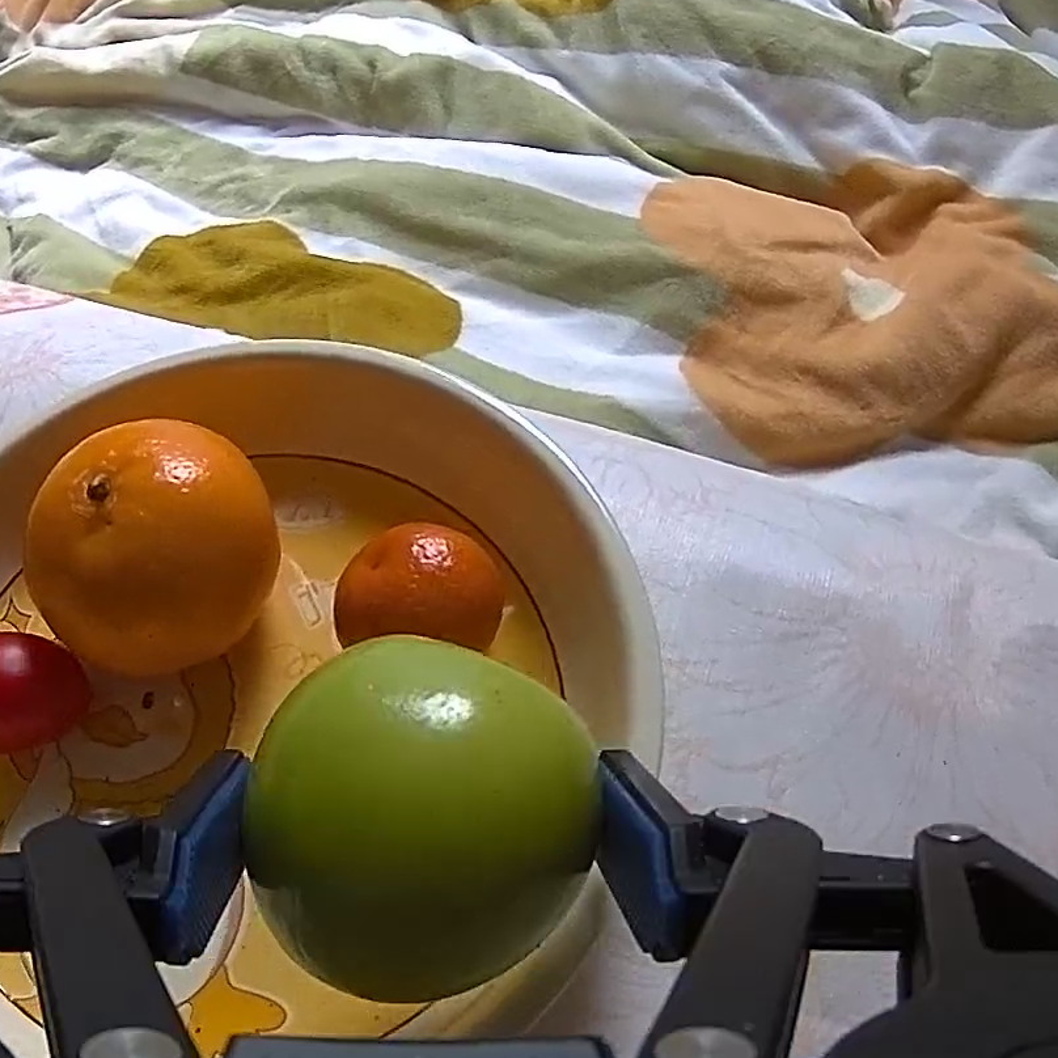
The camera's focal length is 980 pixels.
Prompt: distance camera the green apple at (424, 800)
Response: 4.5 in.

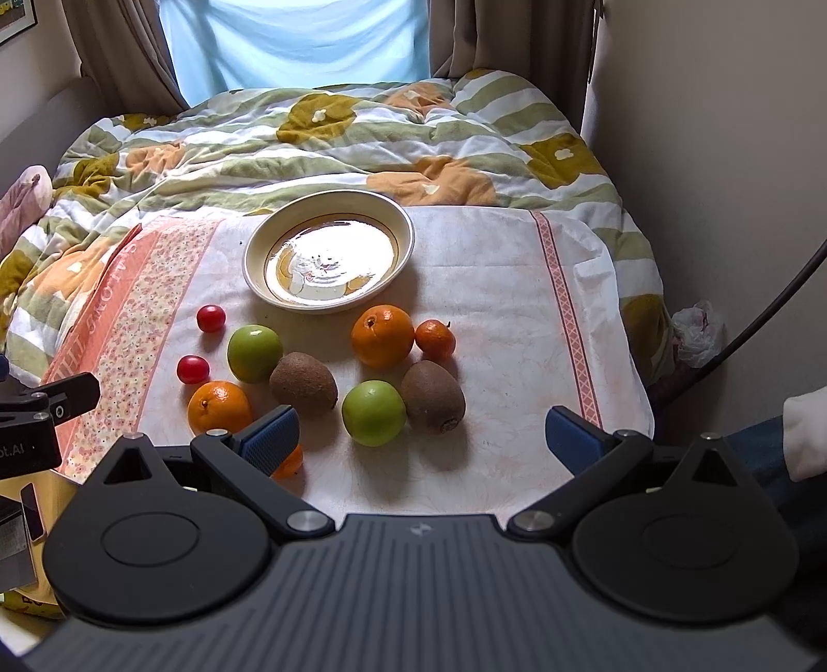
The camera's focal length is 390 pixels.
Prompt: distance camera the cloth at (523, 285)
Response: 16.9 in.

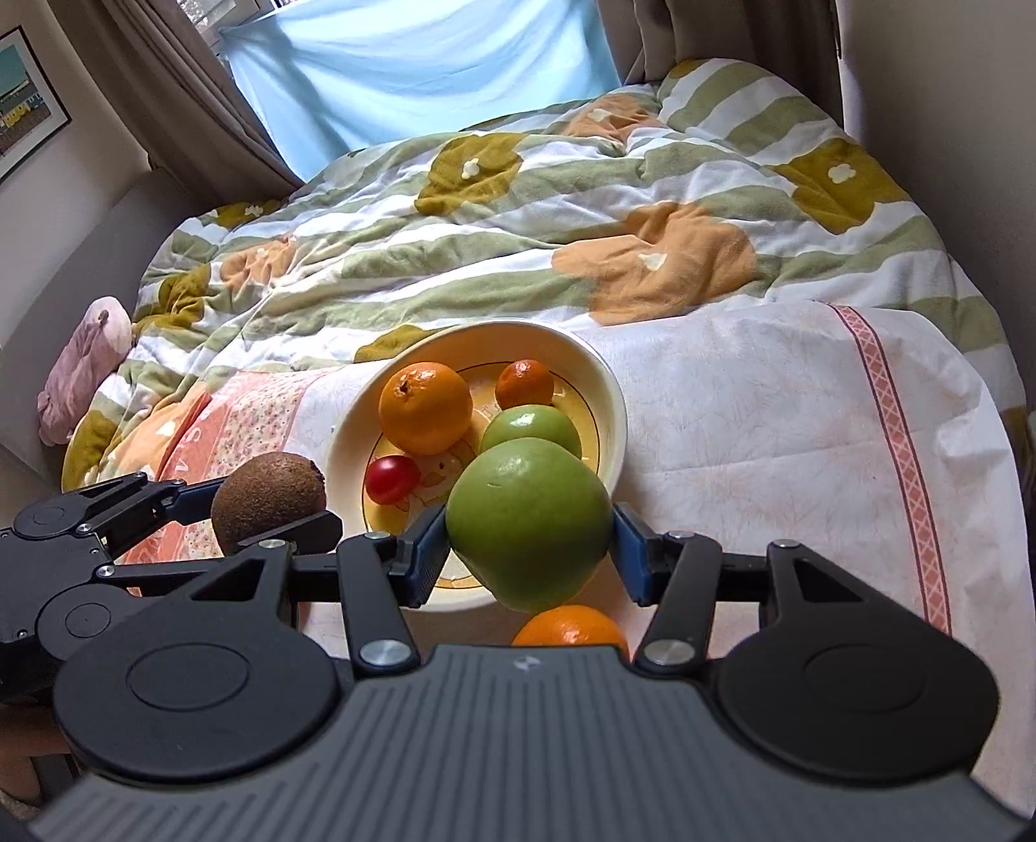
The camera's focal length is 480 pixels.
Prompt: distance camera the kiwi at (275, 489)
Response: 7.2 in.

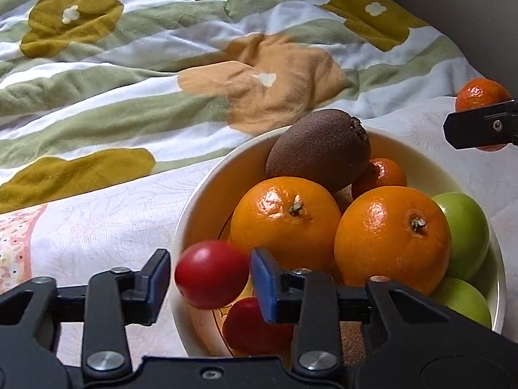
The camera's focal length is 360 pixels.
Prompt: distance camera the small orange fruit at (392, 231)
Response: 5.4 in.

